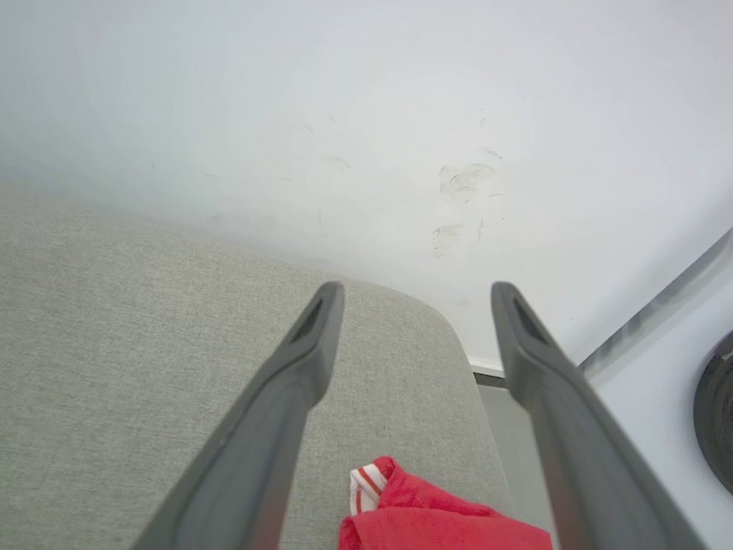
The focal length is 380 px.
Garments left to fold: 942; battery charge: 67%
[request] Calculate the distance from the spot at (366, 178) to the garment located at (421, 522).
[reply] Approximately 43.7 cm.
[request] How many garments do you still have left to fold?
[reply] I have 942 garments left to fold.
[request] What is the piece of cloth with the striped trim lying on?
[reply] On the grey fabric surface
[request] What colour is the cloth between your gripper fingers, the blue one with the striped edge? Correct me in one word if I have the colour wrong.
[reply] Red
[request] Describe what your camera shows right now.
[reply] Your two grey gripper fingers reach over a grey fabric surface with a rounded corner, where a piece of red cloth with a white, striped edge lies. Behind it is a pale wall with some scuff marks. Part of a dark round object shows at the right edge.
